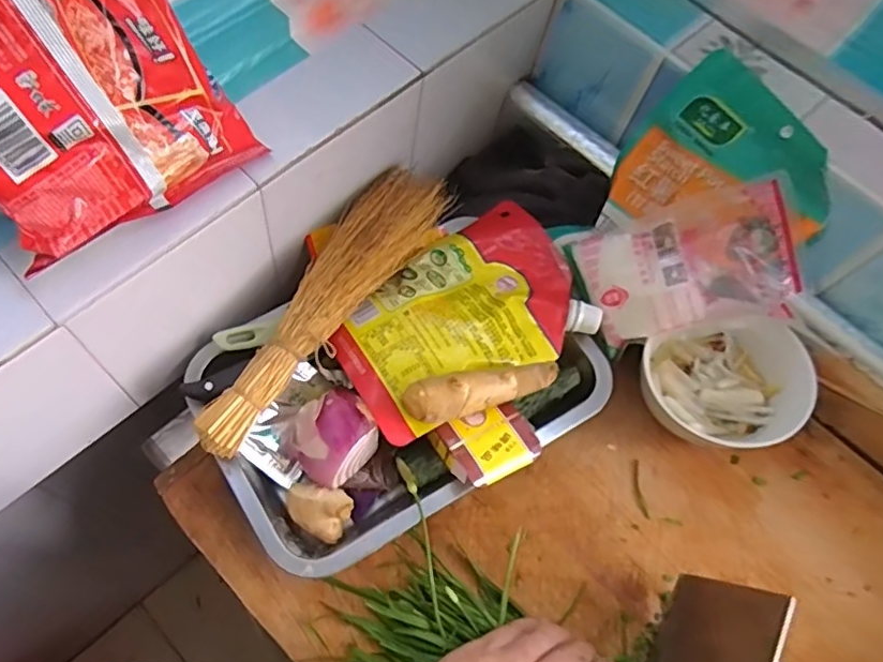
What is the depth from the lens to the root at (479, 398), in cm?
43.3
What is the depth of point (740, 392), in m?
0.444
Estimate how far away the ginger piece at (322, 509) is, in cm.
45.2
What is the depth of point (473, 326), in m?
0.465
